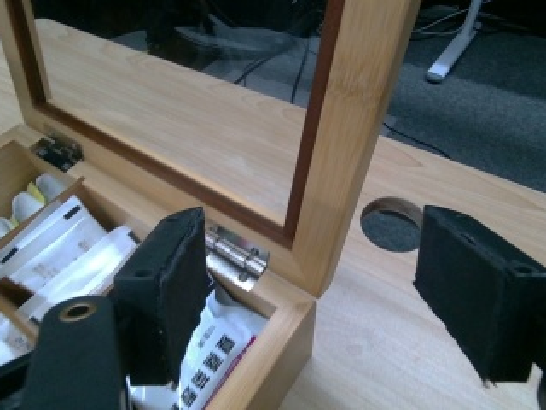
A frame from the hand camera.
Can you tell how far the spot at pixel column 471, row 82 is from the camera, in m?
1.440
Is it more than 0.51m from the camera to the spot at pixel column 391, row 200? (yes/no)
No.
depth of the spot at pixel column 354, row 221
(Unit: m)
0.274
I'd like the distance from the camera to the spot at pixel column 69, row 315. (Unit: m)
0.064
Is the spot at pixel column 464, row 76 more in the foreground than the spot at pixel column 14, row 265? (yes/no)
No.
Estimate the distance from the camera to the spot at pixel column 81, row 291. (Unit: m)
0.203
The spot at pixel column 69, row 315 to the spot at pixel column 391, row 200, how far, in m?
0.256
The spot at pixel column 14, row 265 to the spot at pixel column 464, row 76, how far, in m?
1.659
